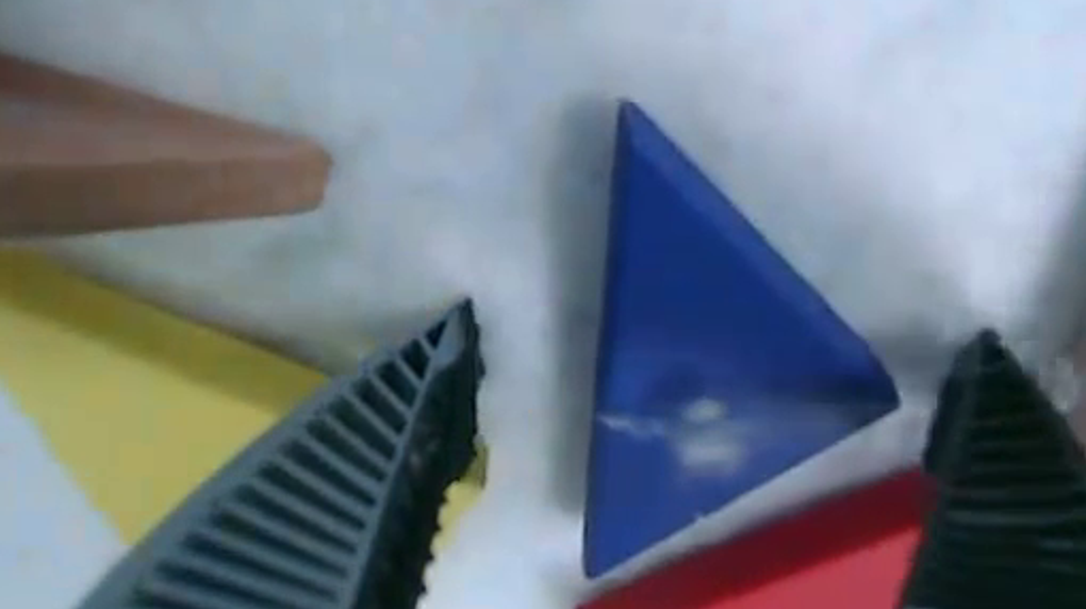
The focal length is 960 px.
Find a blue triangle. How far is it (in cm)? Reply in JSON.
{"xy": [729, 377], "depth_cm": 10.5}
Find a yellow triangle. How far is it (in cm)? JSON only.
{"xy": [141, 399], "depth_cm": 10.9}
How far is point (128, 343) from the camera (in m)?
0.106
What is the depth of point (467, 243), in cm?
10.7
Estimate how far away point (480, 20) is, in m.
0.093
